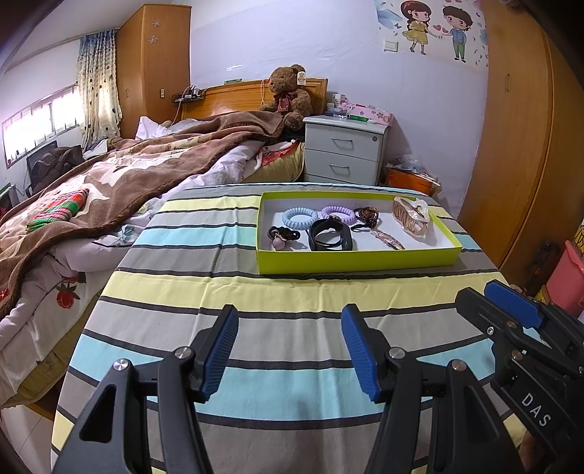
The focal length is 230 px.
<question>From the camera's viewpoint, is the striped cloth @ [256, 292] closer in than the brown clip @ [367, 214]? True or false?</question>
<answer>True.</answer>
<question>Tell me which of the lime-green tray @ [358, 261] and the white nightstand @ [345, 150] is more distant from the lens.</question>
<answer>The white nightstand.</answer>
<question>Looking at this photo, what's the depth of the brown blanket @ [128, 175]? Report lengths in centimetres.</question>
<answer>63.6 cm.</answer>
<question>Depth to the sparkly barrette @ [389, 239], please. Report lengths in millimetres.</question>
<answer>296 mm.</answer>
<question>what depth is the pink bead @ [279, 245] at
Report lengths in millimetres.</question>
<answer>273 mm.</answer>
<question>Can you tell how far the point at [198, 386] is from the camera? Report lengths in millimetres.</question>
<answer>63 mm.</answer>
